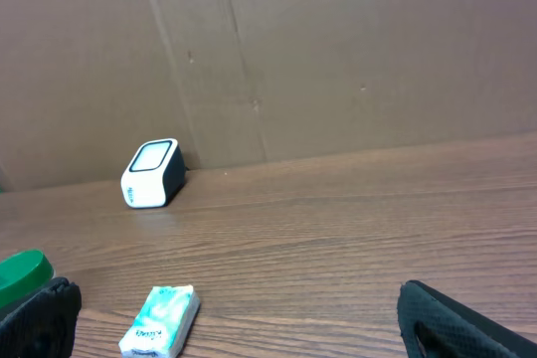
To centre the green lid, which direction would be counterproductive to pan, left or right?
right
Which of the teal wipes pack or the green lid would come nearer the other if slid leftward in the camera's view?
the teal wipes pack
In a y-up frame laid over the photo, is the y component of the offset vector from the green lid toward the teal wipes pack positive or negative?
negative
Moving the teal wipes pack the greatest distance sideways to touch a side border, which border, left or right, would it touch?
right
